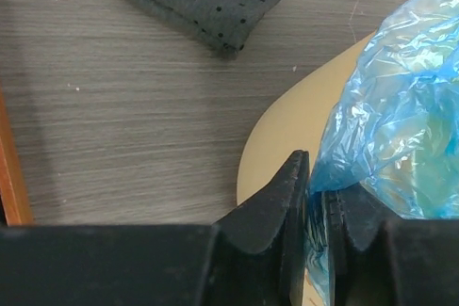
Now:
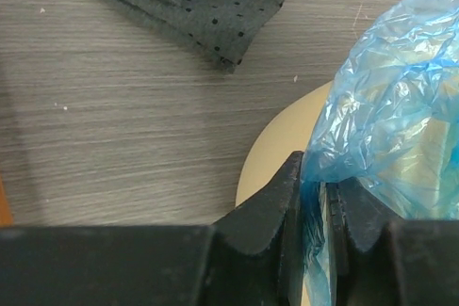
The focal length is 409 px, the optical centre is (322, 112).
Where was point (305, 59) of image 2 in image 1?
[304, 51]
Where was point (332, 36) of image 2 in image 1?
[329, 29]
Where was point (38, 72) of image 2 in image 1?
[53, 55]
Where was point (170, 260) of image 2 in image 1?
on the gripper
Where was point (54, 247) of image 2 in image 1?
on the gripper
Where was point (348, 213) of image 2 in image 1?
on the gripper
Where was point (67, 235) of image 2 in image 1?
on the gripper
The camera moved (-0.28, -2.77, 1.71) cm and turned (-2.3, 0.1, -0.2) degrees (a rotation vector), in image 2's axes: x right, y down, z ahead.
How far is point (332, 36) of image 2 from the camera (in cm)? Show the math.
Same point in image 1: (329, 29)
Lens distortion: small
Without the rotation = (329, 29) rotated by (2.3, -0.1, 0.2) degrees = (329, 12)
Shift in y = 12 − 36 = -24 px
Pixels from centre = 12 − 112 = -100 px
Depth = (focal length × move down − pixels from centre × move ahead) / shift = (409 × (-2.77) − (-100) × 1.71) / (-24) = (-1132.93 − (-171)) / (-24) = -961.93 / (-24) = 40.1 cm
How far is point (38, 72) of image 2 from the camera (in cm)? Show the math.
Same point in image 1: (53, 55)
Lens distortion: small
Without the rotation = (53, 55) rotated by (2.3, -0.1, 0.2) degrees = (50, 37)
Shift in y = 37 − 72 = -35 px
Pixels from centre = 37 − 112 = -75 px
Depth = (focal length × move down − pixels from centre × move ahead) / shift = (409 × (-2.77) − (-75) × 1.71) / (-35) = (-1132.93 − (-128.25)) / (-35) = -1004.68 / (-35) = 28.7 cm
